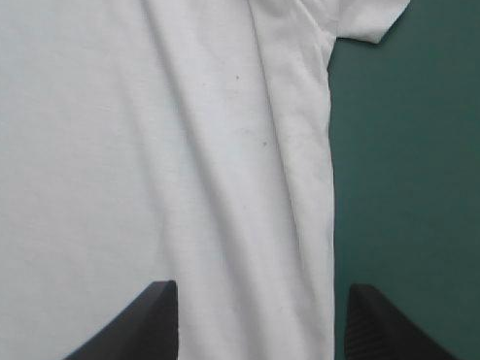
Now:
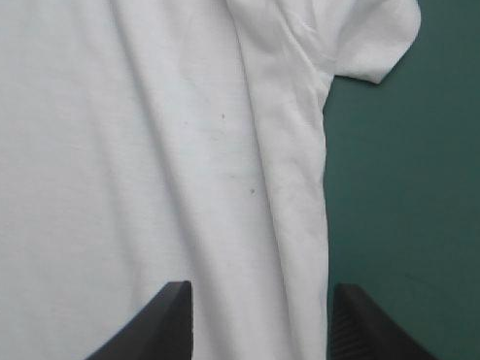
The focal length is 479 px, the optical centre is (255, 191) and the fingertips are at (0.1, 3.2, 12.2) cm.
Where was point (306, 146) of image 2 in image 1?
[313, 98]
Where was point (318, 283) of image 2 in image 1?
[325, 221]
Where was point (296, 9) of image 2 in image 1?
out of view
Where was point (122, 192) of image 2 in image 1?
[149, 147]
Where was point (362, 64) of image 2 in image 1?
[363, 25]
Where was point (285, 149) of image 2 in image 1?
[293, 103]
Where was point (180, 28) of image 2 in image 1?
out of view
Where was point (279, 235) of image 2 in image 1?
[289, 179]
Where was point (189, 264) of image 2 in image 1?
[209, 209]
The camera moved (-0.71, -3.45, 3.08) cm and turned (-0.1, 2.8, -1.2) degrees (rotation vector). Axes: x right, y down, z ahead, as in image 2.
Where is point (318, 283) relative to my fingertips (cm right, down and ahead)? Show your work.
In image 1: (325, 221)
Lens distortion: small
Without the rotation = (325, 221) rotated by (0.1, -2.8, 1.2) degrees = (301, 221)
Disparity in y = 221 - 283 = -62 px
Pixels from centre = 221 - 191 = 30 px
Depth = (focal length * move down - pixels from centre * move ahead) / disparity = (479 * (-3.45) - 30 * 3.08) / (-62) = (-1652.55 - 92.4) / (-62) = -1744.95 / (-62) = 28.1 cm
Right of the camera = (x - centre x) * depth / focal length = (318 - 255) * 28.1 / 479 = 3.7 cm
Down from the camera = (y - centre y) * depth / focal length = (283 - 191) * 28.1 / 479 = 5.4 cm
From the fingertips = (right, down, depth) - fingertips = (3.7, 5.4, 28.1) - (0.1, 3.2, 12.2) = (3.6, 2.2, 15.9) cm
Between the fingers? no
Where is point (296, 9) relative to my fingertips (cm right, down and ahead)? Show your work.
In image 1: out of view, so can't triangulate
Depth by eye ~ 31.3 cm
Right of the camera = (x - centre x) * depth / focal length = (296 - 255) * 31.3 / 479 = 2.7 cm
Down from the camera = (y - centre y) * depth / focal length = (9 - 191) * 31.3 / 479 = -11.9 cm
From the fingertips = (right, down, depth) - fingertips = (2.7, -11.9, 31.3) - (0.1, 3.2, 12.2) = (2.6, -15.1, 19.1) cm
Between the fingers? no
